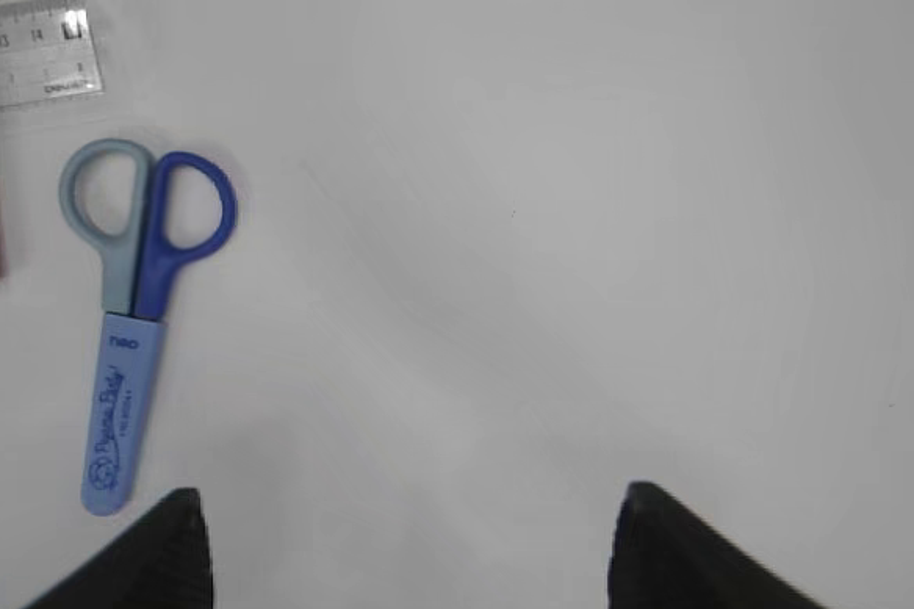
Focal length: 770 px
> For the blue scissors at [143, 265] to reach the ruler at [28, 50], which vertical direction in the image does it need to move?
Up.
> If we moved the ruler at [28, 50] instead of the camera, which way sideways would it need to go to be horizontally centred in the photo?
Right.
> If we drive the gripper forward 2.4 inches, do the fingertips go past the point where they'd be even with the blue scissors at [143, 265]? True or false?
False.
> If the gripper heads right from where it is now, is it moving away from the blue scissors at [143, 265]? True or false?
True.
